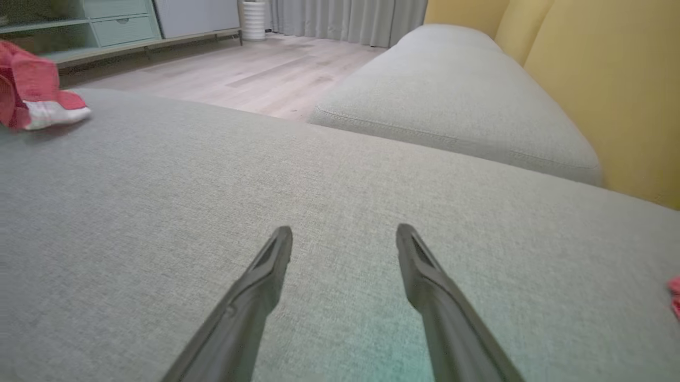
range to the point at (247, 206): 191 millimeters.
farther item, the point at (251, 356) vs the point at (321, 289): The point at (321, 289).
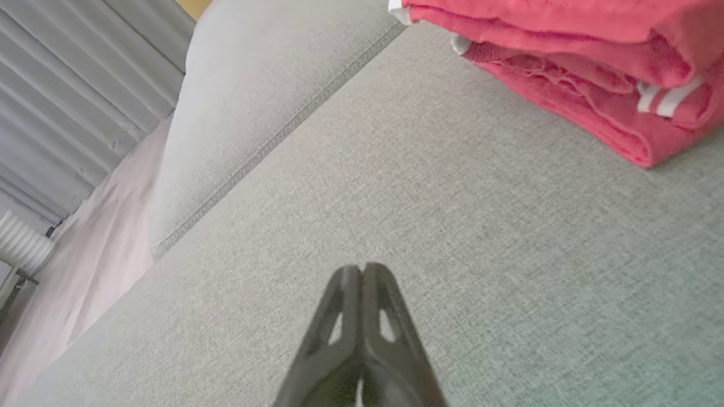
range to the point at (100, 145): 3649 millimeters.
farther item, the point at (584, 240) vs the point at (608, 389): The point at (584, 240).
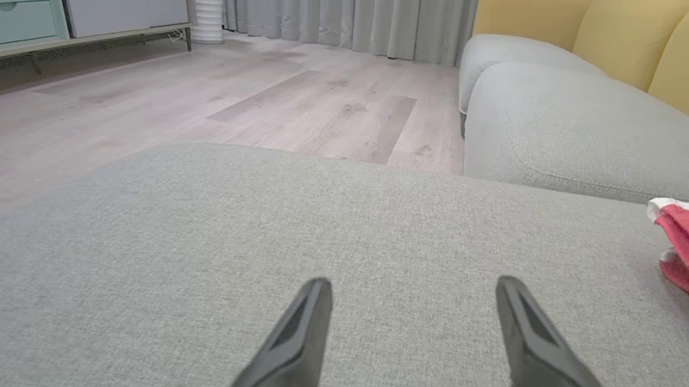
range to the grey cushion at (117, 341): 212 millimeters.
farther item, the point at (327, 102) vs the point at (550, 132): The point at (327, 102).
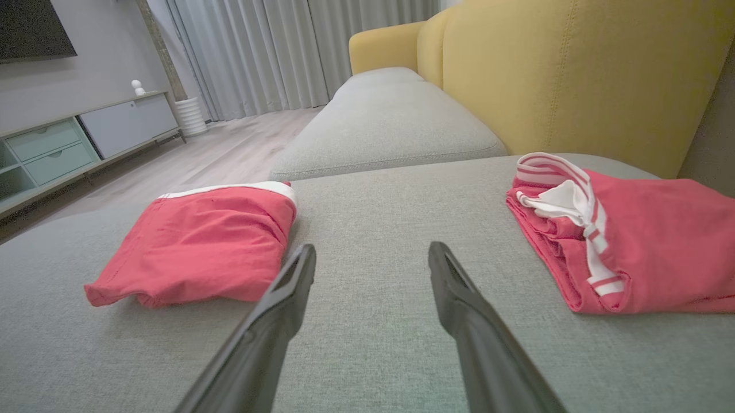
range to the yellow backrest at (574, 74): 464 millimeters.
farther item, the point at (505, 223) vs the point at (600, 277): The point at (505, 223).
